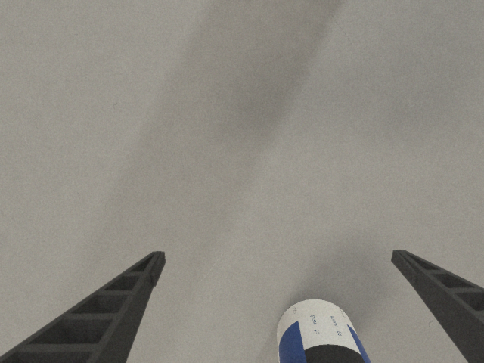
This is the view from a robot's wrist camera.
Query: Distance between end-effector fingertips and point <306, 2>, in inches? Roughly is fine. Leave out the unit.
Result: 8
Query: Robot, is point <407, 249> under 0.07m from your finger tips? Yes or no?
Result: no
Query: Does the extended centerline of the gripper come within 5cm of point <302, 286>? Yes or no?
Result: no
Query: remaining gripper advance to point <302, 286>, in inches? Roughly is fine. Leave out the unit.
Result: 4
